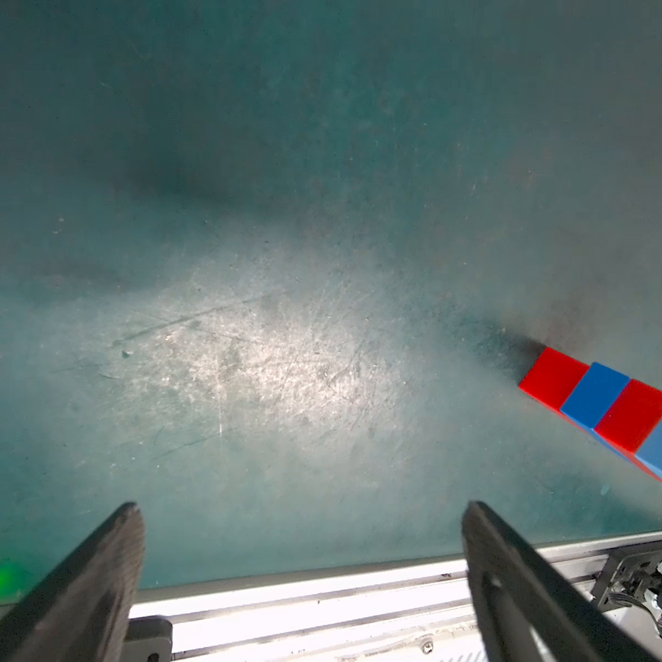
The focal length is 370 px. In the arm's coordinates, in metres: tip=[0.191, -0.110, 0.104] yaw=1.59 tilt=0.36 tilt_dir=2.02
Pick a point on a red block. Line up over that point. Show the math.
Red block: pixel (619, 410)
Where the gripper would land: (241, 372)
Offset right in the picture ≈ 0.176 m
Offset up in the picture ≈ -0.019 m
Picture right, in the arm's axes = (cos(yaw), sin(yaw)) = (cos(1.59), sin(1.59)) = (-0.019, 1.000)
Picture up, in the arm's axes = (-sin(yaw), cos(yaw)) = (-1.000, -0.019)
Move = offset right · picture right + offset up · picture up = 0.176 · (-0.019, 1.000) + (-0.019) · (-1.000, -0.019) = (0.016, 0.176) m
New position = tip + move = (0.191, -0.110) + (0.016, 0.176) = (0.207, 0.066) m
Distance to move = √(0.016² + 0.176²) = 0.177 m
Already lined up (within 0.02 m)? 0.177 ≥ 0.02, so no
